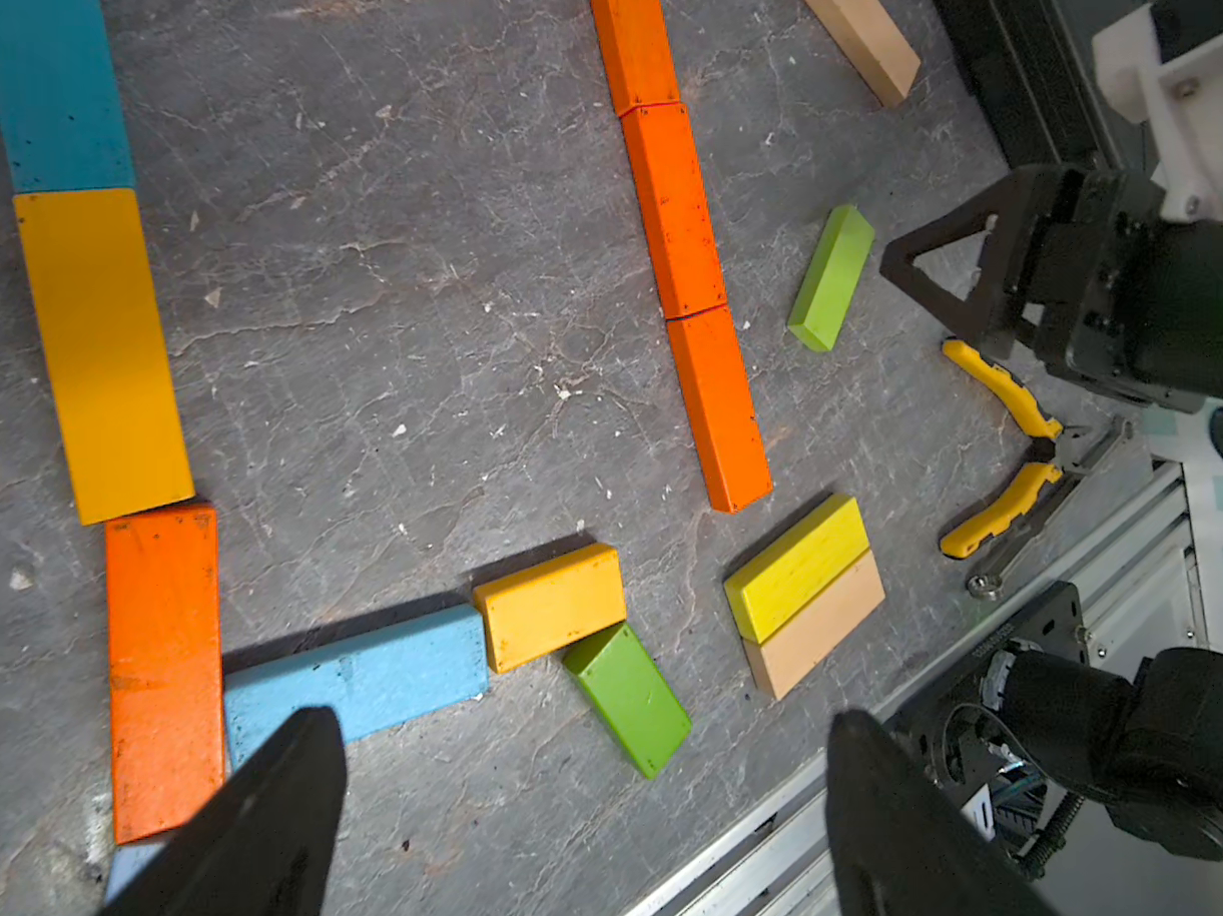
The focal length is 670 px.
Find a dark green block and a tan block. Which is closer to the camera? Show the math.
Dark green block: pixel (607, 659), depth ≈ 27.6 cm
Tan block: pixel (847, 8), depth ≈ 37.0 cm
Compare the depths: 27.6 < 37.0
Closer to the camera: dark green block
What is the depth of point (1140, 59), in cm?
26.0
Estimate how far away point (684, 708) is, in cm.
31.3
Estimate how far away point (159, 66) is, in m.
0.218
